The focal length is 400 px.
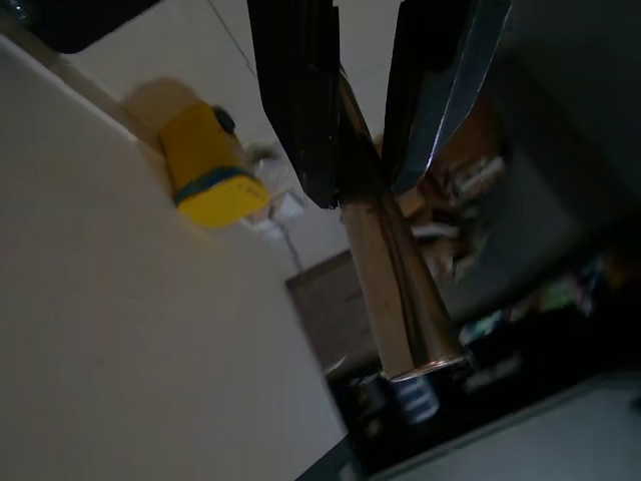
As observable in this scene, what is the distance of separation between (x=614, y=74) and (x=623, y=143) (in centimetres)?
15.2

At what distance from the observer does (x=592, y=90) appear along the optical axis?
0.89 meters

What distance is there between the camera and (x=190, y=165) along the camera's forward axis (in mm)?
972

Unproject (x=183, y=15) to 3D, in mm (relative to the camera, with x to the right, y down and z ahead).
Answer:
(-283, -488, 826)

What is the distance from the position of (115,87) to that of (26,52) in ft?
0.63

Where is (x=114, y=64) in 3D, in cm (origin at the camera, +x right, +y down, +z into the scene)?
(-44.3, -39.9, 85.7)

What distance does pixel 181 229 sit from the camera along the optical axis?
3.049 ft

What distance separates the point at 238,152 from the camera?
1.02m

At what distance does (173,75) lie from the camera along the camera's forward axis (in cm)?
92.7

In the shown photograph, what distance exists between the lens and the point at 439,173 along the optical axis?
1.39 m

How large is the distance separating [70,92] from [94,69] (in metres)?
0.10

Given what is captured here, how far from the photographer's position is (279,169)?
4.256 feet

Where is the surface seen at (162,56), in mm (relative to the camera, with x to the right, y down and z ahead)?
(-347, -427, 879)

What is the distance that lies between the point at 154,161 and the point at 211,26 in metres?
0.33

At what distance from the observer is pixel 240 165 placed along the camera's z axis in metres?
0.96

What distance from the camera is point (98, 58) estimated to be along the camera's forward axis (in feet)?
2.74

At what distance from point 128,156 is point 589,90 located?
3.411ft

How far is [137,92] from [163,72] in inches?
3.14
